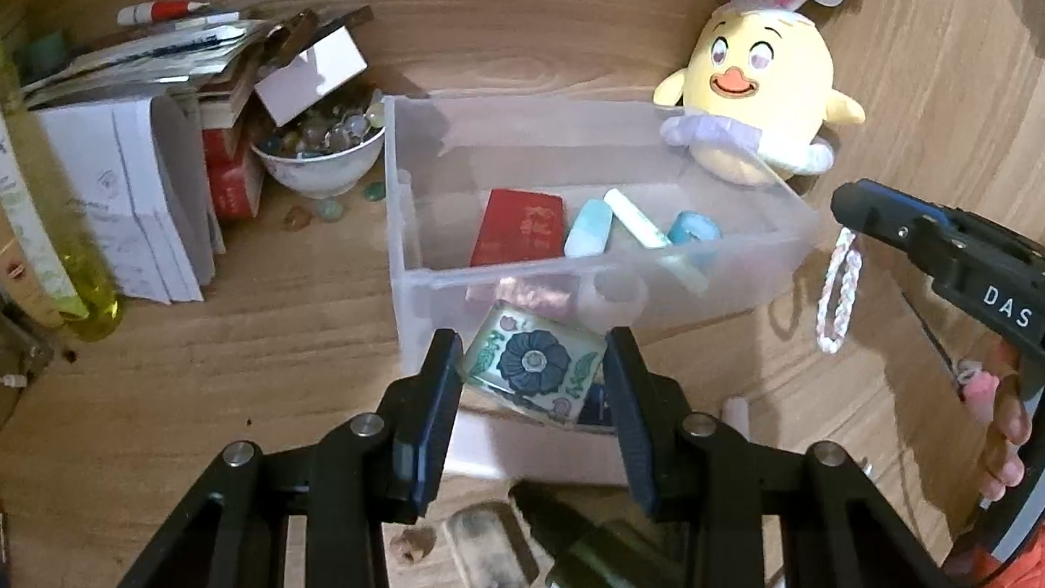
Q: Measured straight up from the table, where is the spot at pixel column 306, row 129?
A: The spot at pixel column 306, row 129 is 0.065 meters above the table.
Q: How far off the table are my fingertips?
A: To bring its tips level with the table, the hand must descend 0.089 meters.
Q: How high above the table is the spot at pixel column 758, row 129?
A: Measured up from the table, the spot at pixel column 758, row 129 is at 0.081 meters.
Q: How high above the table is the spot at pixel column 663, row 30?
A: Relative to the table, the height of the spot at pixel column 663, row 30 is 0.112 meters.
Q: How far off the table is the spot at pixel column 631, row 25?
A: The spot at pixel column 631, row 25 is 0.112 meters above the table.
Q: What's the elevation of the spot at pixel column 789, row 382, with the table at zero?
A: Relative to the table, the height of the spot at pixel column 789, row 382 is 0.000 meters.
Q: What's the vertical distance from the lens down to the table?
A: The lens's height over the table is 0.199 meters.
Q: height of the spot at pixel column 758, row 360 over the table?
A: Measured up from the table, the spot at pixel column 758, row 360 is at 0.000 meters.
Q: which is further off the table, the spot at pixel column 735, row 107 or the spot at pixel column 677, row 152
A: The one that's higher is the spot at pixel column 735, row 107.
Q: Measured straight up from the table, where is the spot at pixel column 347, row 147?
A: The spot at pixel column 347, row 147 is 0.053 meters above the table.
